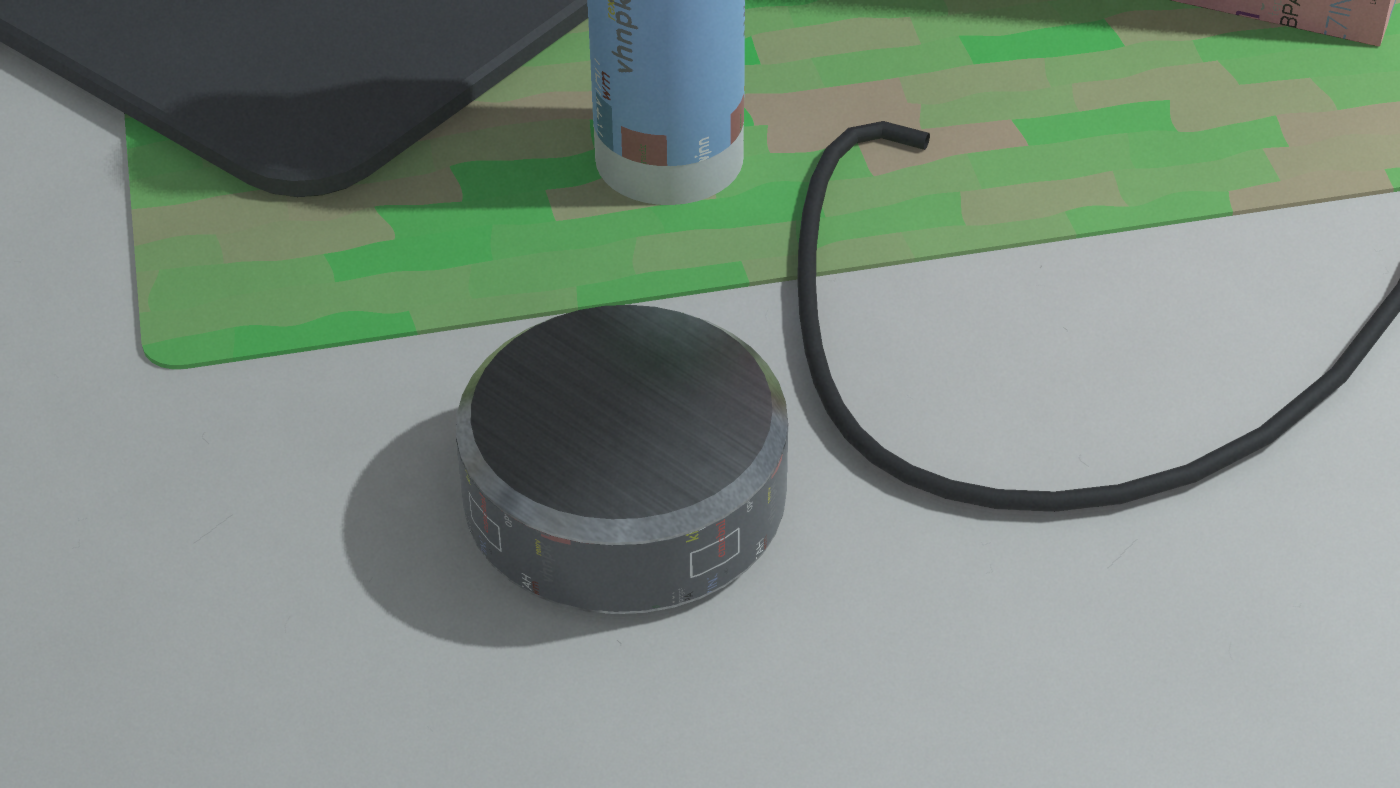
* **point (1196,654) distance to camera:** 63.2 cm
* **point (727,702) range from camera:** 62.2 cm
* **est. distance the can seen at (623,458) to point (727,702):** 6.6 cm
* **measured distance point (333,27) to point (551,752):** 28.7 cm
* **far object point (647,337) vs point (333,27):** Point (333,27)
